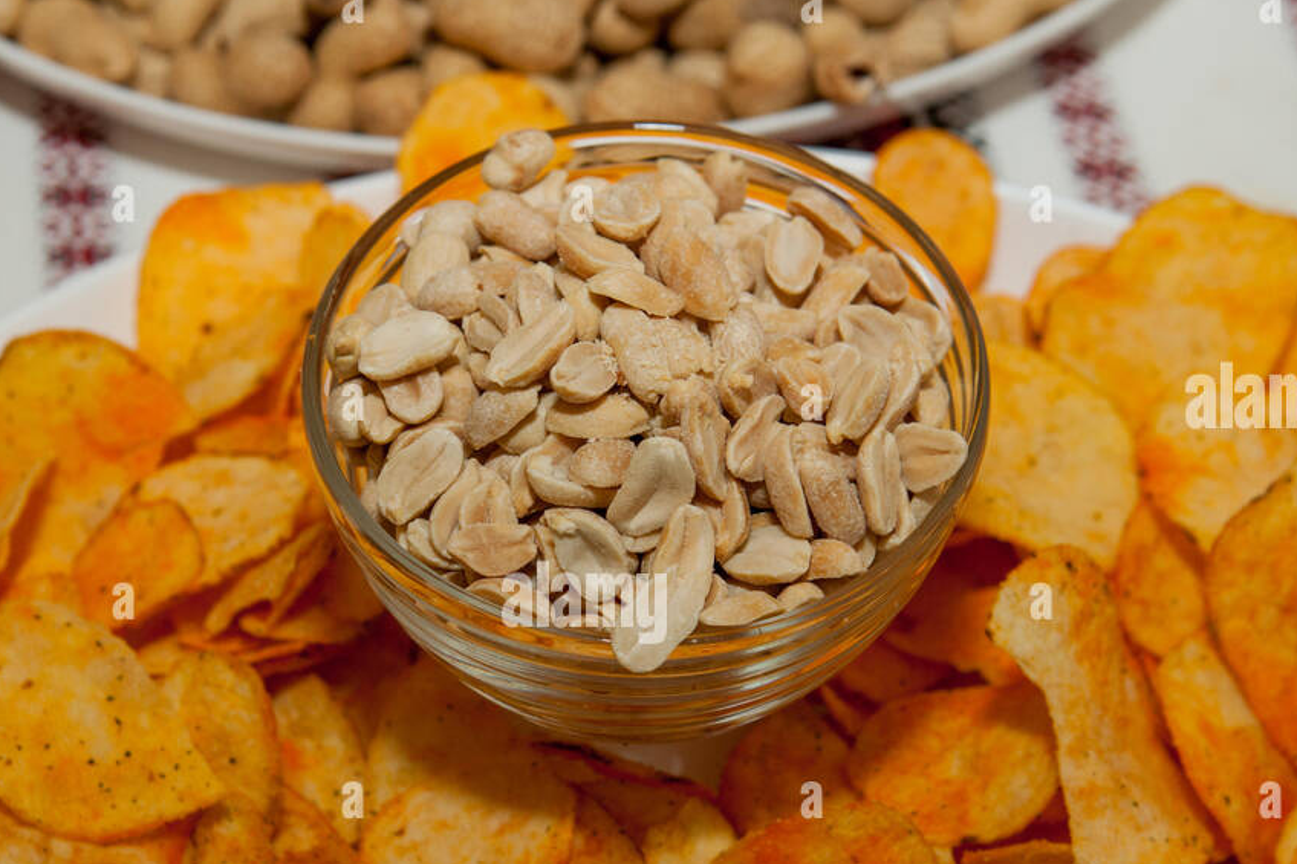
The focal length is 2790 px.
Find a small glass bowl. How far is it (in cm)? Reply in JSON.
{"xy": [702, 659], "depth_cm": 41.0}
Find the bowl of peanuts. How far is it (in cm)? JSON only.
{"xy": [643, 424], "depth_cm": 41.7}
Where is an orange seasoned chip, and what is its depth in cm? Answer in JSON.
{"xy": [1103, 736], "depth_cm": 45.3}
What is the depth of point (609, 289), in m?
0.423
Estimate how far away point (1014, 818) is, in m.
0.459
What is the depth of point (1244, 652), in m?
0.467
